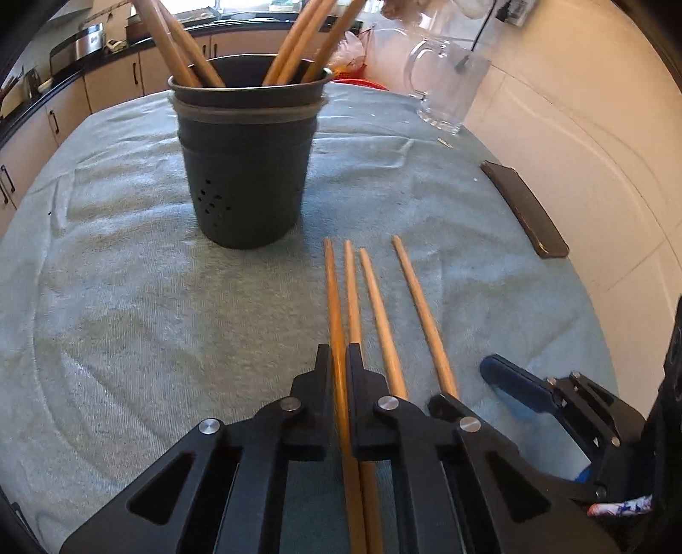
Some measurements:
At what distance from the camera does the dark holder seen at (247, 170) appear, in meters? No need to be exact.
approximately 0.11 meters
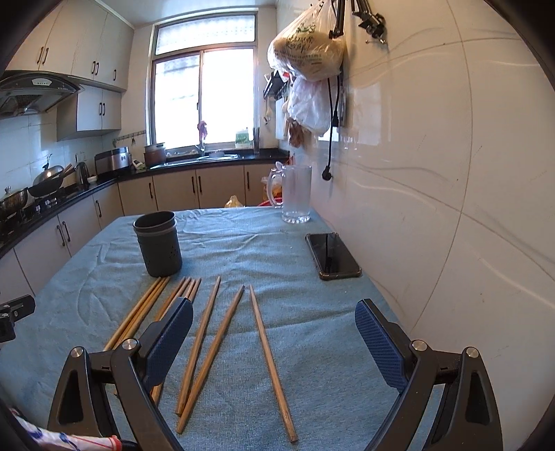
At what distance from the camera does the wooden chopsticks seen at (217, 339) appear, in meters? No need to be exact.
approximately 0.23 meters
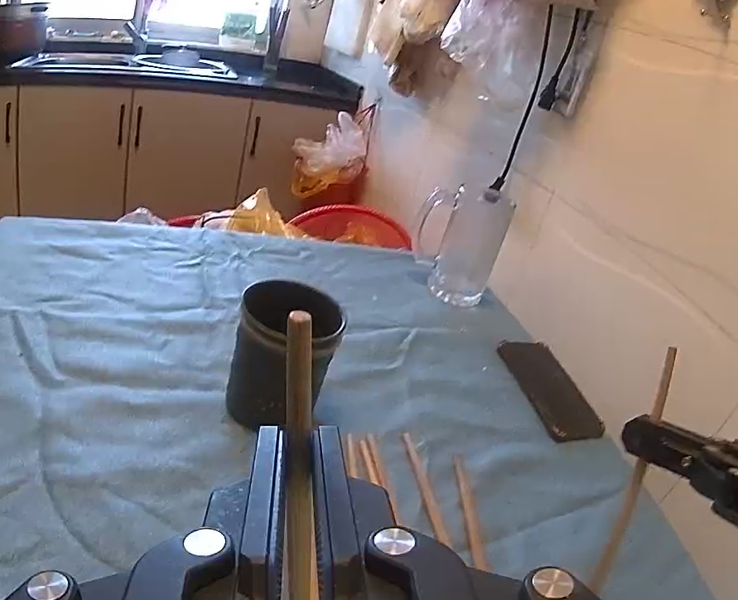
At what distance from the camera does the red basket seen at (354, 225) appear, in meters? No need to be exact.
approximately 1.16 meters
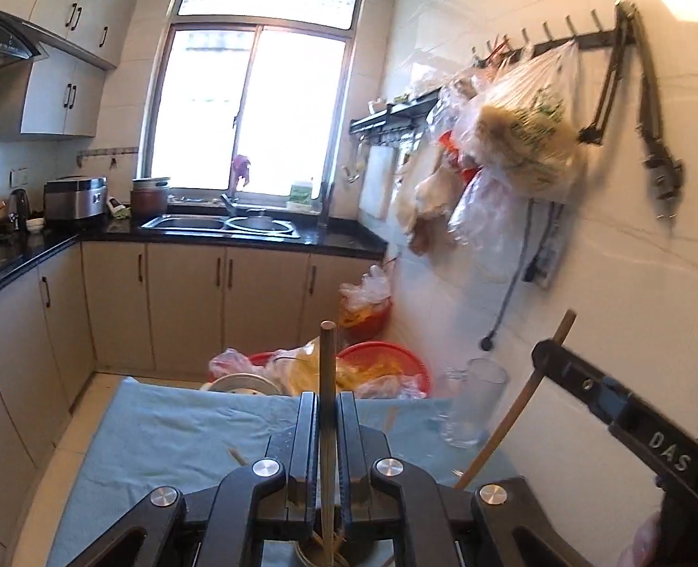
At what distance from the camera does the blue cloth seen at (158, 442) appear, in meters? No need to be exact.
approximately 0.39 meters
